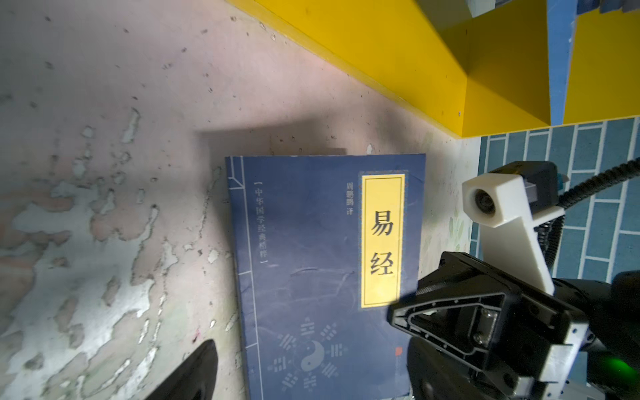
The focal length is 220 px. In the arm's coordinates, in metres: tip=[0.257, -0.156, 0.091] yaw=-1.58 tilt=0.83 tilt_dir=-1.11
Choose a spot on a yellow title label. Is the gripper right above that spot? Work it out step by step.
Yellow title label: at (383, 188)
Going straight down, the gripper lands at: (246, 303)
Error right in the picture ≈ 0.071 m
Error up in the picture ≈ 0.062 m
Picture right, in the arm's axes = (cos(yaw), sin(yaw)) = (cos(-1.58), sin(-1.58)) = (-0.009, -1.000)
Picture up, in the arm's axes = (-sin(yaw), cos(yaw)) = (1.000, -0.009)
Move = error right × picture right + error up × picture up = 0.071 × (-0.009, -1.000) + 0.062 × (1.000, -0.009) = (0.061, -0.072) m
Target = tip + move = (0.257, -0.156) + (0.061, -0.072) = (0.318, -0.228) m
Distance to move = √(0.061² + (-0.072)²) = 0.094 m
Lined up (within 0.02 m)? 0.094 ≥ 0.02, so no
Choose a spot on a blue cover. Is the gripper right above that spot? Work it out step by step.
Blue cover: at (325, 349)
Going straight down, the gripper lands at: (246, 303)
Error right in the picture ≈ 0.046 m
Error up in the picture ≈ -0.040 m
Picture right, in the arm's axes = (cos(yaw), sin(yaw)) = (cos(-1.58), sin(-1.58)) = (-0.009, -1.000)
Picture up, in the arm's axes = (-sin(yaw), cos(yaw)) = (1.000, -0.009)
Move = error right × picture right + error up × picture up = 0.046 × (-0.009, -1.000) + (-0.040) × (1.000, -0.009) = (-0.040, -0.046) m
Target = tip + move = (0.257, -0.156) + (-0.040, -0.046) = (0.217, -0.202) m
Distance to move = √((-0.040)² + (-0.046)²) = 0.061 m
Lined up (within 0.02 m)? 0.061 ≥ 0.02, so no
